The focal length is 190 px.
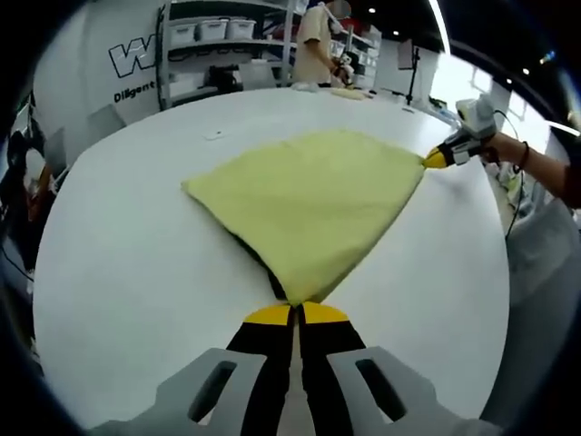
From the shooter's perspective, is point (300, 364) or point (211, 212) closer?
point (300, 364)

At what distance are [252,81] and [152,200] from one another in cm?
197.6

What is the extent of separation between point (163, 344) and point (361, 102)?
1130 mm

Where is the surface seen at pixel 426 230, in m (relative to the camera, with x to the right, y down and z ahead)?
(0.156, 0.014, 0.191)

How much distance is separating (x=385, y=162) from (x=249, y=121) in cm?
32.7

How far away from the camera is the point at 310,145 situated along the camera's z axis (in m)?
0.309

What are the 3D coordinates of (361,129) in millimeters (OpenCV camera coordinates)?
(173, -230, 441)

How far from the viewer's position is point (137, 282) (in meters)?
0.122

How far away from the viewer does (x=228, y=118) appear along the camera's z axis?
441 mm

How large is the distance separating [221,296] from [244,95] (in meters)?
0.894

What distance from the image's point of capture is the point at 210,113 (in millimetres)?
489

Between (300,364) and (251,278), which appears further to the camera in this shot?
(251,278)

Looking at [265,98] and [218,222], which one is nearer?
[218,222]

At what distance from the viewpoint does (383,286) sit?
0.140m

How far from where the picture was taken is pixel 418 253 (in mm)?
166

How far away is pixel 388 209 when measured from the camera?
20.7cm

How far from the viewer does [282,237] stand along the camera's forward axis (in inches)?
6.28

